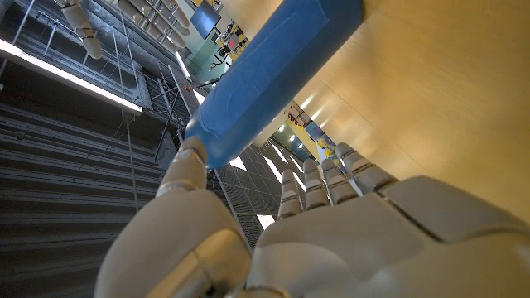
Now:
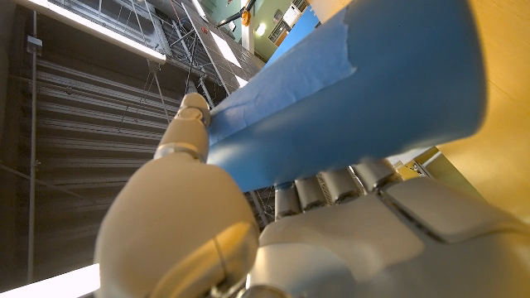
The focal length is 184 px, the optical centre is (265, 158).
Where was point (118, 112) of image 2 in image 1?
[76, 159]
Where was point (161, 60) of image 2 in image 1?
[136, 112]
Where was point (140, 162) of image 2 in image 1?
[91, 217]
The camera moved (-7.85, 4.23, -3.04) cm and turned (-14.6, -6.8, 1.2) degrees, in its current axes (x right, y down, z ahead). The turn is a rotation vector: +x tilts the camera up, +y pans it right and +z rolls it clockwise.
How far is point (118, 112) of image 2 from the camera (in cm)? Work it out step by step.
Same point in image 1: (76, 159)
Lens distortion: small
Corrected for the turn = (76, 159) rotated by (14.6, 6.8, -1.2) degrees = (112, 117)
Shift in x = 112 - 118 = -6 px, too small to triangulate
Estimated depth ~ 339.2 cm
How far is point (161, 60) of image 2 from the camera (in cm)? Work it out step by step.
Same point in image 1: (136, 112)
Lens distortion: small, but non-square pixels can throw off triangulation
Estimated depth ~ 290.3 cm
